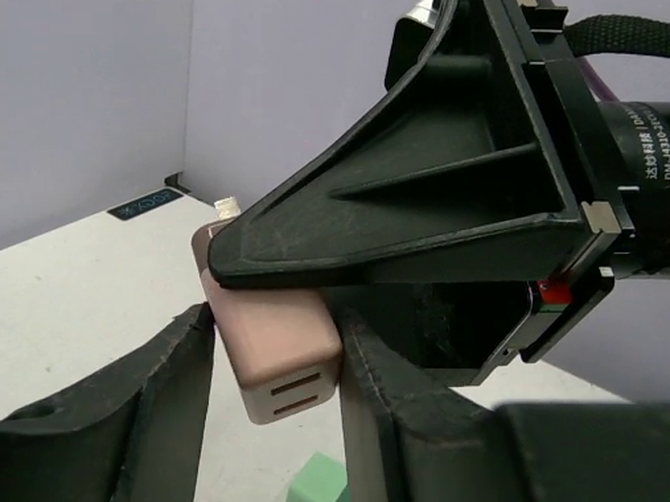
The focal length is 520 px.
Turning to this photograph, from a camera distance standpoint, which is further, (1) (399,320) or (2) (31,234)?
(2) (31,234)

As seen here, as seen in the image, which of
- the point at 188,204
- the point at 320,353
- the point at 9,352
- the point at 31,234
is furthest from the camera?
the point at 188,204

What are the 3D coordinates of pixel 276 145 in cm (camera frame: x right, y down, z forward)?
(-7.7, -13.8, 68.4)

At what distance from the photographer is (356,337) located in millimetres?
116

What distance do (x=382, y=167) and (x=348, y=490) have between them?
280mm

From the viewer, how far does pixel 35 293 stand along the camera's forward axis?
0.48 meters

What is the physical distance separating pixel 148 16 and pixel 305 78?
20.4 cm

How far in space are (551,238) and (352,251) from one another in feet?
0.14

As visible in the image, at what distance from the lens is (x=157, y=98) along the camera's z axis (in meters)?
0.68

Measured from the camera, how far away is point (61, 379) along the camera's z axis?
40.3 centimetres

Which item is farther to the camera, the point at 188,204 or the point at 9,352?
the point at 188,204

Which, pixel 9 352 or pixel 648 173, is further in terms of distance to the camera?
pixel 9 352

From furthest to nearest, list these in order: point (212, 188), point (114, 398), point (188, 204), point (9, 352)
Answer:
point (212, 188) > point (188, 204) > point (9, 352) > point (114, 398)

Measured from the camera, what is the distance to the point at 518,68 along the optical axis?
0.14m

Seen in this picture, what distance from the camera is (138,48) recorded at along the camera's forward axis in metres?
0.61

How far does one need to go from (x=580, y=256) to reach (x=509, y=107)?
0.04 m

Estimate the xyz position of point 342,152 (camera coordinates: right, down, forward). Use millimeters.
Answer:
(2, -25, 135)

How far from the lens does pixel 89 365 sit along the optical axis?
423 mm

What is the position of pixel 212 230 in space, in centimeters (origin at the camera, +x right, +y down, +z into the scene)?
(-3.0, -0.5, 12.7)

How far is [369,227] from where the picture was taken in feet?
0.40

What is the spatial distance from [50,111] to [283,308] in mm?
547

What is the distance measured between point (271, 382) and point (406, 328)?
0.06 meters

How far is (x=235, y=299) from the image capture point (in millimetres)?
121
